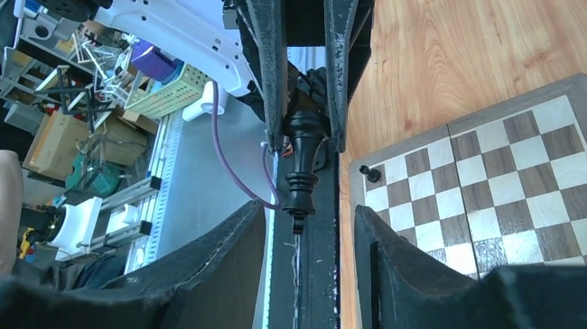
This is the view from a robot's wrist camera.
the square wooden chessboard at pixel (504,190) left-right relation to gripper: Right
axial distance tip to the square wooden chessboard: 14.5 centimetres
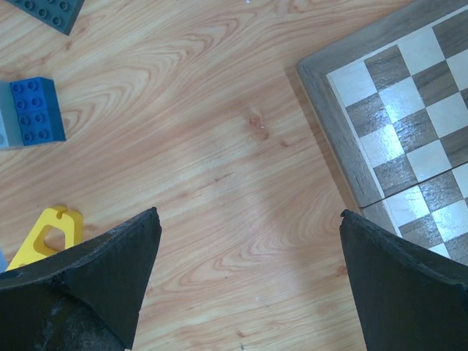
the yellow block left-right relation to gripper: Left
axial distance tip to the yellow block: 9.1 centimetres
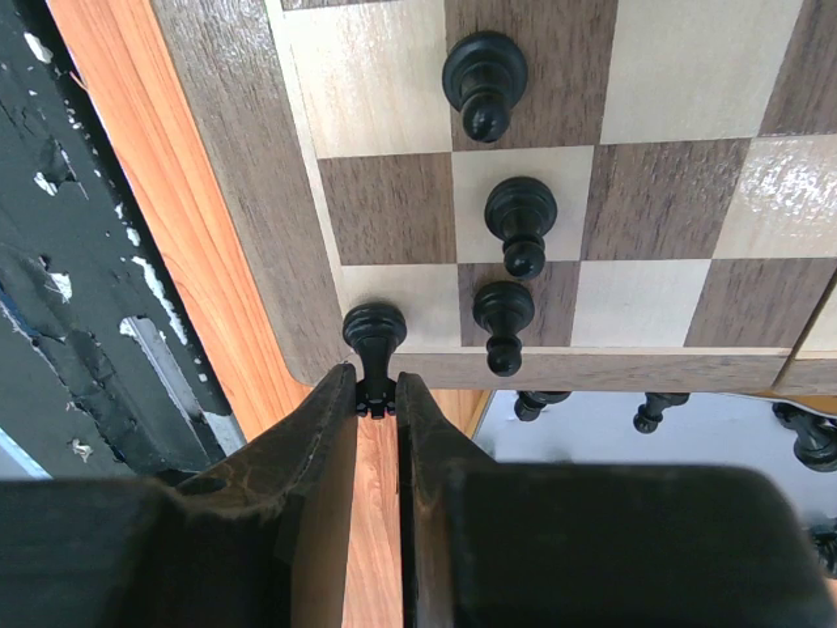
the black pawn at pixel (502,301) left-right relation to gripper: Right
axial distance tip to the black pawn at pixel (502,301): 1.0 centimetres
